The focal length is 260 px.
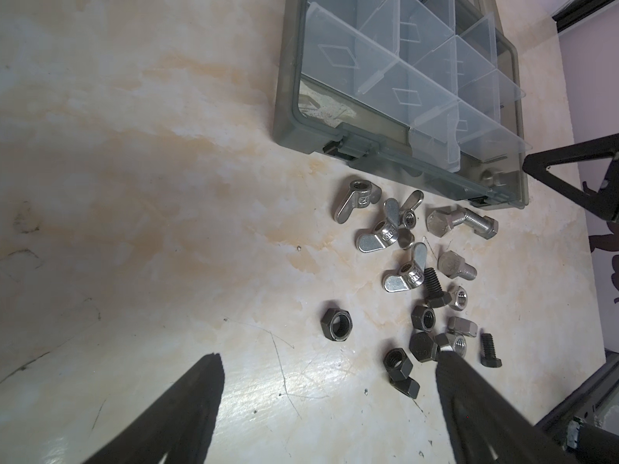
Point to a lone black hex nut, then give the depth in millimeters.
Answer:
(336,325), 199 millimeters

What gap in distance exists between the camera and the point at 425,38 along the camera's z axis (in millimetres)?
234

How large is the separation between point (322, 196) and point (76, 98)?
0.498 ft

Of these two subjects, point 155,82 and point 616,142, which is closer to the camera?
point 155,82

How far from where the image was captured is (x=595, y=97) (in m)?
0.53

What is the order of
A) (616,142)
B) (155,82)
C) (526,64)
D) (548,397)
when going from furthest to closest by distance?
(526,64) → (548,397) → (616,142) → (155,82)

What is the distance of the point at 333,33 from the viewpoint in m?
0.17

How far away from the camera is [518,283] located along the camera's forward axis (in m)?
0.35

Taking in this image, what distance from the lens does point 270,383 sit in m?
0.17

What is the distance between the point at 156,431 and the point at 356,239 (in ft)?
0.57

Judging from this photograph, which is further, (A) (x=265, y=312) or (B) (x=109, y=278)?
(A) (x=265, y=312)

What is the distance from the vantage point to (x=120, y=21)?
0.15 meters

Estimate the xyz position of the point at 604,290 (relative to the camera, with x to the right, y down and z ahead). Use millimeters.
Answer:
(656, 122, 537)

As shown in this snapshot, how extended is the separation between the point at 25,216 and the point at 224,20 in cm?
15.9

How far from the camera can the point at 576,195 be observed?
20.5 centimetres

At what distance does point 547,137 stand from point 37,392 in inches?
27.91

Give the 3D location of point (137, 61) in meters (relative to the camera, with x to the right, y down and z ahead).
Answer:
(-0.100, -0.093, 0.154)

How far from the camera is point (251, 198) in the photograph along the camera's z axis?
7.05 inches
